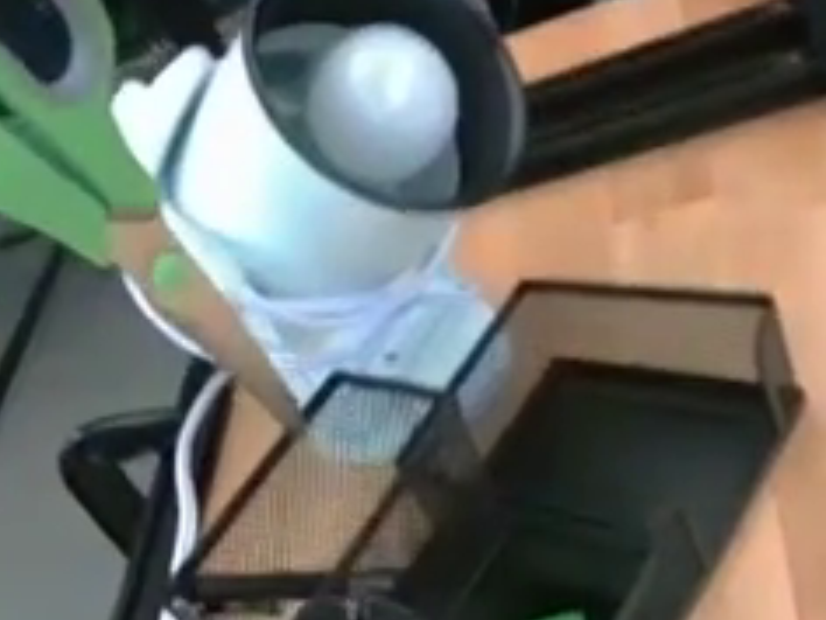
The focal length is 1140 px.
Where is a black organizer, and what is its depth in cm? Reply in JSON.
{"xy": [568, 464], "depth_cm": 43.7}
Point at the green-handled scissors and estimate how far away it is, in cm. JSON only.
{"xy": [33, 162], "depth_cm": 25.3}
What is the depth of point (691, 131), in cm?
55.3
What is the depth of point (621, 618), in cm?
34.7
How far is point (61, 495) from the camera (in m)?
2.13
